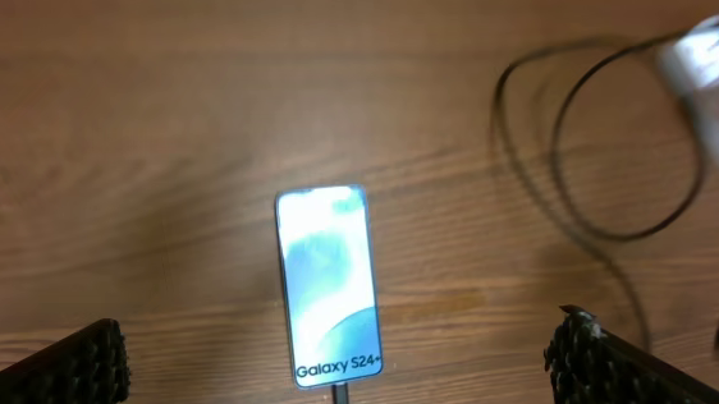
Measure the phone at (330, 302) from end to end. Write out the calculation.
Physical size ~ 16.0 cm
Opposite edges: (319, 188), (339, 381)
Apparent size = sqrt((339 - 319)**2 + (381 - 188)**2) = 194 px
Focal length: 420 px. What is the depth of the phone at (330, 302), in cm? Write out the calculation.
Distance = focal length * physical size / apparent size = 420 * 16.0 / 194 = 34.6 cm
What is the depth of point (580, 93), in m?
0.416
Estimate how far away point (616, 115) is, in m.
0.423
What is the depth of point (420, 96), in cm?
38.1
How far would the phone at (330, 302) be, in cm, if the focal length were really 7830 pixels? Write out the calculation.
Distance = focal length * physical size / apparent size = 7830 * 16.0 / 194 = 645.8 cm
